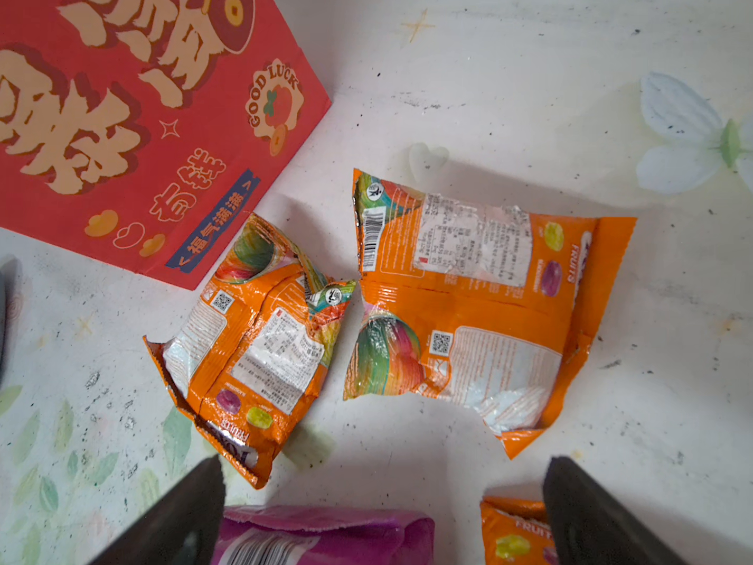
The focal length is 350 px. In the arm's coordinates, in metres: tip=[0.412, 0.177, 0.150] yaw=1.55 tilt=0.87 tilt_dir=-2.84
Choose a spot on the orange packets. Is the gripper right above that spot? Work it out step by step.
Orange packets: at (481, 296)
Spot straight below the gripper: (459, 439)
Error right in the image ~ 0.024 m
Error up in the image ~ 0.070 m
Image right, in the arm's axes = (cos(yaw), sin(yaw)) = (cos(1.55), sin(1.55)) = (0.021, 1.000)
Image up, in the arm's axes = (-sin(yaw), cos(yaw)) = (-1.000, 0.021)
Move = error right * image right + error up * image up = 0.024 * (0.021, 1.000) + 0.070 * (-1.000, 0.021) = (-0.069, 0.025) m
New position = tip + move = (0.412, 0.177) + (-0.069, 0.025) = (0.343, 0.202) m
Length of the move = sqrt((-0.069)**2 + 0.025**2) = 0.073 m
Lined up (within 0.02 m)? 0.073 >= 0.02, so no
